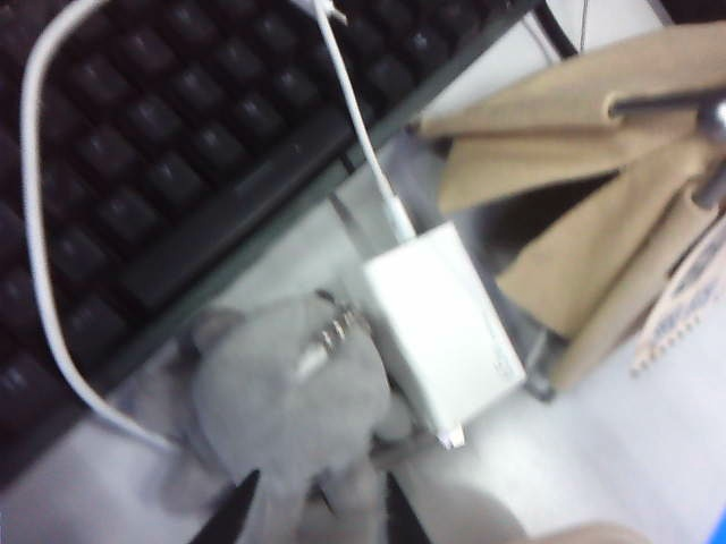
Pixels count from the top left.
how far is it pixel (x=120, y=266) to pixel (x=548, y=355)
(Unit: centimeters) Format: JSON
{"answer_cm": 16.9}

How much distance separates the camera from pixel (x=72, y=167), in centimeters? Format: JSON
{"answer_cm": 16.1}

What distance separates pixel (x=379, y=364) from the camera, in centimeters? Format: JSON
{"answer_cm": 15.7}

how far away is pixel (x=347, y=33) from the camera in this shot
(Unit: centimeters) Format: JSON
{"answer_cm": 20.3}

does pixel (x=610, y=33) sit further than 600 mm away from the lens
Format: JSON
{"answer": false}

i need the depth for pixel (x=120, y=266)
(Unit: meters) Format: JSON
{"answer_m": 0.163}

